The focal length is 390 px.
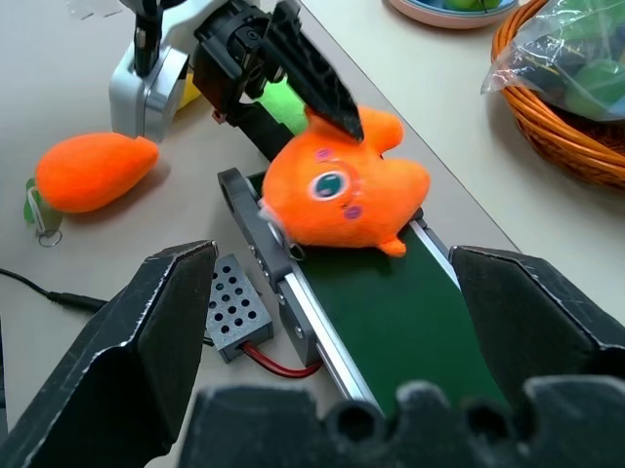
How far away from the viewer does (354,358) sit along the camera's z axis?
0.669 feet

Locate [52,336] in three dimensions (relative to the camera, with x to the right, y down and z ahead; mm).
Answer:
(-176, 72, 264)

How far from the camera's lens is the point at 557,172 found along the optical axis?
37.1cm

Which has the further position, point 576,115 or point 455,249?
point 576,115

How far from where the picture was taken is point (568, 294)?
0.066 meters

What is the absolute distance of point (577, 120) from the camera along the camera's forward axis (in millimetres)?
346

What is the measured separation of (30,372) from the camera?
0.252 meters

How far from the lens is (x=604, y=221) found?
0.340m

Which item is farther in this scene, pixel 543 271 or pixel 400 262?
pixel 400 262

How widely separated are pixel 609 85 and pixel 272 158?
28.2 cm

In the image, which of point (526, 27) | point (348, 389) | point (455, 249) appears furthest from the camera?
point (526, 27)

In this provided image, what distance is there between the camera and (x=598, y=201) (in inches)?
13.88

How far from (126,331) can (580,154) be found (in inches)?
13.82

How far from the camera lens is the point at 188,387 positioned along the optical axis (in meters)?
0.078

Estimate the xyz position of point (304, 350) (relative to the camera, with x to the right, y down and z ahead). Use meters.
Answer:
(-0.001, 0.073, 0.240)

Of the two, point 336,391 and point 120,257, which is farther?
point 120,257

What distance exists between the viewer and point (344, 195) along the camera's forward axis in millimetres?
218

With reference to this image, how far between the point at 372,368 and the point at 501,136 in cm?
30.6

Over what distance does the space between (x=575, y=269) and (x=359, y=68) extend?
30.4cm

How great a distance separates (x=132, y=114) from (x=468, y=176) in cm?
29.2

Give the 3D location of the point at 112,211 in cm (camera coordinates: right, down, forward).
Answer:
(-16.0, -1.8, 31.9)

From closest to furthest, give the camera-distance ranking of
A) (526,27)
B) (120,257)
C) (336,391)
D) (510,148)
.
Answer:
1. (336,391)
2. (120,257)
3. (526,27)
4. (510,148)

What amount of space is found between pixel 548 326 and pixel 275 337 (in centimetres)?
22.0
